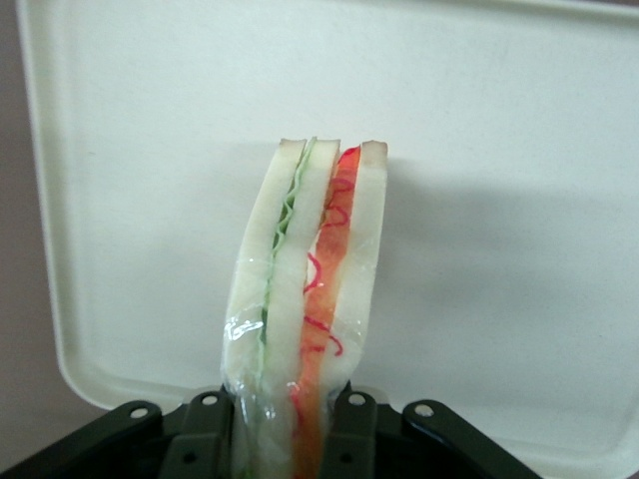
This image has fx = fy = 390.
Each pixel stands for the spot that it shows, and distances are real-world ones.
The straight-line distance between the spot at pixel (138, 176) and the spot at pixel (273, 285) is 136mm.
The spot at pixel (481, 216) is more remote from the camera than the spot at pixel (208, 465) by 124mm.
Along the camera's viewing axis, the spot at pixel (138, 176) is 217mm out.
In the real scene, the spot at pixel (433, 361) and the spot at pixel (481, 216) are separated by 95mm, point to point.
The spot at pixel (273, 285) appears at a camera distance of 128mm.
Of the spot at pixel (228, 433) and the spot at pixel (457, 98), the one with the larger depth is the spot at pixel (457, 98).
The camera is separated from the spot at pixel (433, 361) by 239mm.
